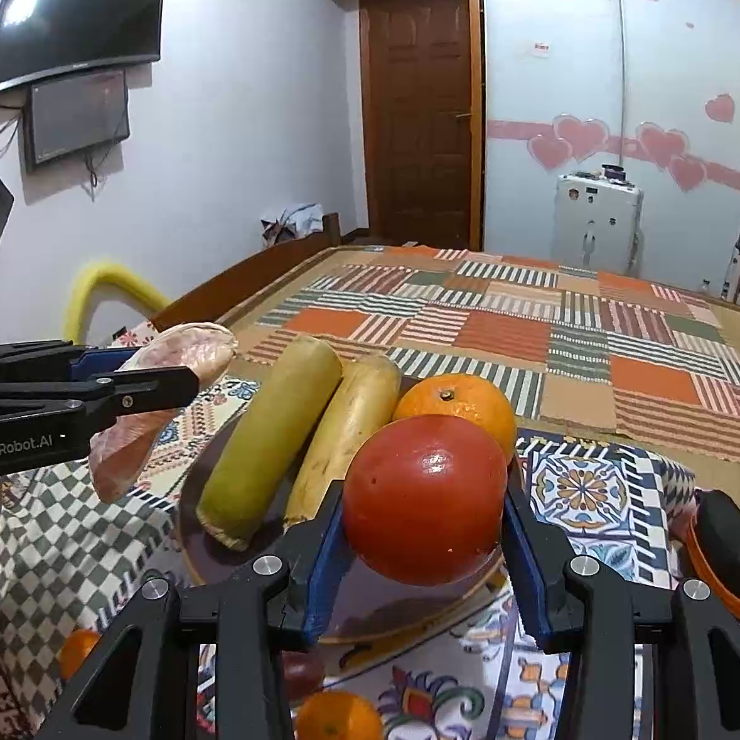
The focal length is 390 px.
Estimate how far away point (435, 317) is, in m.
0.827
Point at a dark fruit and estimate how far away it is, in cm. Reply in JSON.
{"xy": [300, 671], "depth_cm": 12.5}
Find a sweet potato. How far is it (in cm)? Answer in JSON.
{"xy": [181, 359], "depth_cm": 16.0}
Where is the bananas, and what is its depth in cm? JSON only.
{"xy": [342, 434], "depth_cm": 18.3}
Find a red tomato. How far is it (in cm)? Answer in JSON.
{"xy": [423, 497], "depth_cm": 9.0}
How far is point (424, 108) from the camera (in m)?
2.057
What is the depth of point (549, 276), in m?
1.041
